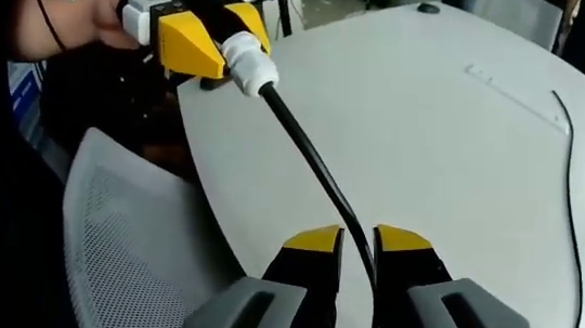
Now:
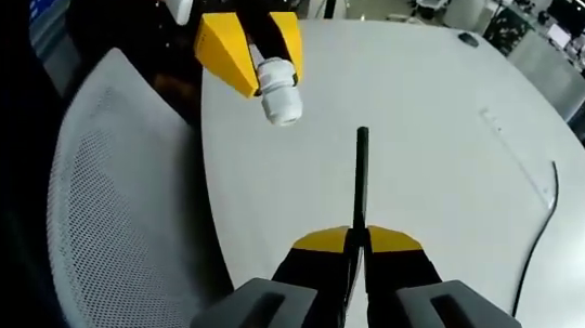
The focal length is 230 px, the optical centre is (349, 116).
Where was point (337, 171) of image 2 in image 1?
[346, 173]
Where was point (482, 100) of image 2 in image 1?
[462, 58]
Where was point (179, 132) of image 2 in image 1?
[181, 190]
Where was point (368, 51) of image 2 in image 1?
[336, 51]
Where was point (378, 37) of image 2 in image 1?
[341, 35]
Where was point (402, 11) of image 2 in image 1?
[356, 8]
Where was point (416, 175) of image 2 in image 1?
[426, 149]
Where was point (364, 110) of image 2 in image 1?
[352, 107]
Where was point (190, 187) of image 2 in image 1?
[207, 241]
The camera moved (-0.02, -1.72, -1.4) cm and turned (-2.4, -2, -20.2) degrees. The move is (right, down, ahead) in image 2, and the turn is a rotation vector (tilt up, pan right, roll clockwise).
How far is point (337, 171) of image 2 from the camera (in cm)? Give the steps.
In image 1: (346, 173)
Lens distortion: small
Corrected for the turn = (346, 173) rotated by (2.4, 2, 20.2) degrees = (336, 160)
Shift in y = 160 - 171 = -11 px
Pixels from centre = 160 - 116 = 44 px
Depth = (focal length × move down - pixels from centre × move ahead) / shift = (230 × (-1.72) - 44 × (-1.4)) / (-11) = (-395.6 - (-61.6)) / (-11) = -334 / (-11) = 30.4 cm
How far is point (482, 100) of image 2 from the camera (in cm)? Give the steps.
In image 1: (462, 58)
Lens distortion: too large to triangulate
Depth ≈ 55.3 cm
